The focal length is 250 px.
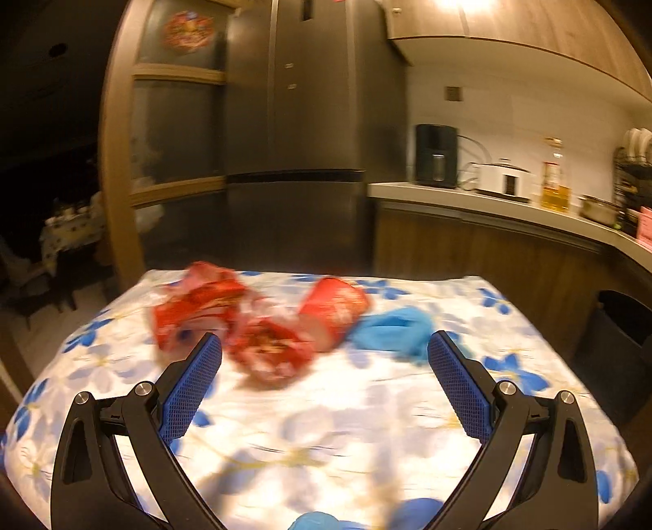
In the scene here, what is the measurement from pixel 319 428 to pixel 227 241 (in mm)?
1226

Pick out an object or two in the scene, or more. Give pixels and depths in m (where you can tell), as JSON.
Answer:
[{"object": "floral tablecloth", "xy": [326, 428], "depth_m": 0.177}, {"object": "bin", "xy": [624, 326]}, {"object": "red cup", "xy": [334, 314], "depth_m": 0.265}, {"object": "grey fridge", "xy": [294, 143], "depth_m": 0.850}]

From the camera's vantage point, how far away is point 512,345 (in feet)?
0.892

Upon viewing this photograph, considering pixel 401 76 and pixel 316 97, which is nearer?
pixel 316 97

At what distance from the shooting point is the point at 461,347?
267 millimetres

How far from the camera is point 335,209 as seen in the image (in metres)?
0.854

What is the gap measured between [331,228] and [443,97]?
1013 millimetres

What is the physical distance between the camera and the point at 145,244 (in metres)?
0.926

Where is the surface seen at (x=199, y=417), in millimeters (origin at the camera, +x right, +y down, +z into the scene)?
(-109, 132, 173)

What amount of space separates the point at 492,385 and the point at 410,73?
1.579 meters

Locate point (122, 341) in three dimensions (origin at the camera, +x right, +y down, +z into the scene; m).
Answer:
(-0.269, 0.100, 0.245)

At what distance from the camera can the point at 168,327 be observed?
0.201 metres

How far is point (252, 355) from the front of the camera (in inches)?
7.98

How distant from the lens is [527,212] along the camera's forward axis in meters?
0.595

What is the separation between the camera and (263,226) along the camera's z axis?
1.068 meters

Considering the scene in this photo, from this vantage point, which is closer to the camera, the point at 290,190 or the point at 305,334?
the point at 305,334

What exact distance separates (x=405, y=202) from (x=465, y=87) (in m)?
0.881

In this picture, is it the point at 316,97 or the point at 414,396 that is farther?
the point at 316,97
